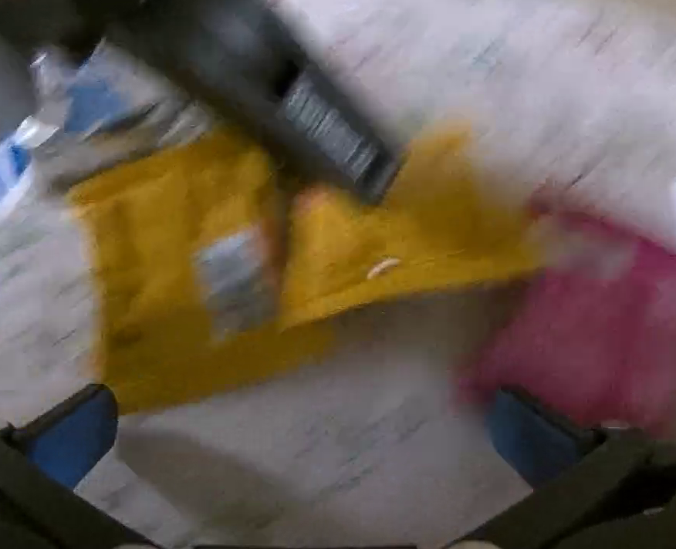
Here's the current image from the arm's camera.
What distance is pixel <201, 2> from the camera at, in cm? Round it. about 8 centimetres
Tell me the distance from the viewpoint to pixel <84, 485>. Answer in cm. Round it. about 14 centimetres
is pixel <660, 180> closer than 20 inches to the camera yep
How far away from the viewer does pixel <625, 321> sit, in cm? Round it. about 16 centimetres
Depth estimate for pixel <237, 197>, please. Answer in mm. about 169 millimetres
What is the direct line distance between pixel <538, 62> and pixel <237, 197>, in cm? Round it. about 18 centimetres
